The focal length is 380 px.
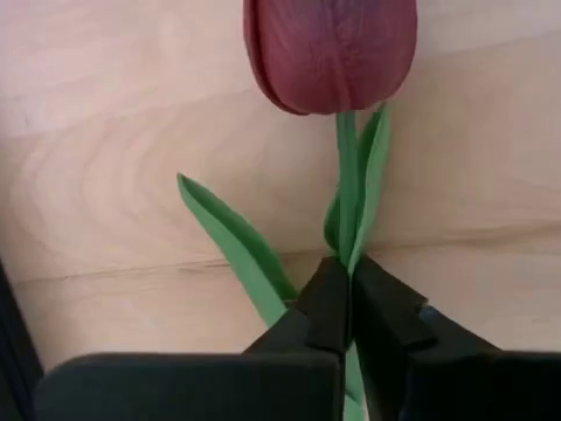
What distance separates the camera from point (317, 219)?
0.344 feet

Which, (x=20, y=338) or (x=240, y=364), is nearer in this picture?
(x=240, y=364)

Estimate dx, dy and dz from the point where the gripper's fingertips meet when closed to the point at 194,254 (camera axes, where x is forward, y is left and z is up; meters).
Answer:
(0.009, 0.045, 0.007)

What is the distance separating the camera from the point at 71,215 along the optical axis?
0.402ft

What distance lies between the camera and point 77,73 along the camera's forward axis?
0.358 feet

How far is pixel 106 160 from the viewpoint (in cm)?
11.5

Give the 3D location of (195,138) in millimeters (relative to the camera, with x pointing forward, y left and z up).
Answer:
(107, 23, 20)

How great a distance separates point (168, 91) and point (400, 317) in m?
0.082

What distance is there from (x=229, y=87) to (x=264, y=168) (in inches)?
0.92

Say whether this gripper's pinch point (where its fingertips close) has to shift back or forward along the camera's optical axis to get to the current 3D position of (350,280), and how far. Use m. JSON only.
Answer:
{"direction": "back", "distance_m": 0.018}

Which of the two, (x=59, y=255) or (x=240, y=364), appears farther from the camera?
(x=59, y=255)

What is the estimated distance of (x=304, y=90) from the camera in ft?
0.256

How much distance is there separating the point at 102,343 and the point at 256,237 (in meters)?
0.072

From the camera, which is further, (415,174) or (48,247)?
(48,247)

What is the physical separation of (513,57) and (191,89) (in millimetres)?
81

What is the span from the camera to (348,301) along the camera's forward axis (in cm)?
8.5

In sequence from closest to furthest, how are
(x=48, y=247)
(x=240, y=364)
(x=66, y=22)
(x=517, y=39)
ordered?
(x=240, y=364) → (x=517, y=39) → (x=66, y=22) → (x=48, y=247)

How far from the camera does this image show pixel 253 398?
36 millimetres

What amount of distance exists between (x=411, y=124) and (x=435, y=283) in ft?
0.145

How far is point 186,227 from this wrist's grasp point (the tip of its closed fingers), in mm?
49

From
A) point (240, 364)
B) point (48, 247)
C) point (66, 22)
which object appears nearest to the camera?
point (240, 364)

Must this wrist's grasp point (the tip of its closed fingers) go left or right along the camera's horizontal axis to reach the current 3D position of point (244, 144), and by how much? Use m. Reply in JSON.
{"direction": "left", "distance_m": 0.028}

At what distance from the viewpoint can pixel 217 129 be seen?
0.105m

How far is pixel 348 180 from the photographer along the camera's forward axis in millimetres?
95

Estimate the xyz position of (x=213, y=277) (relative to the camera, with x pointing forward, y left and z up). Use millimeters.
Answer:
(118, 20, -21)

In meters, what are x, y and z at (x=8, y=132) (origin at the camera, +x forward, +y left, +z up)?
(0.119, 0.081, 0.023)
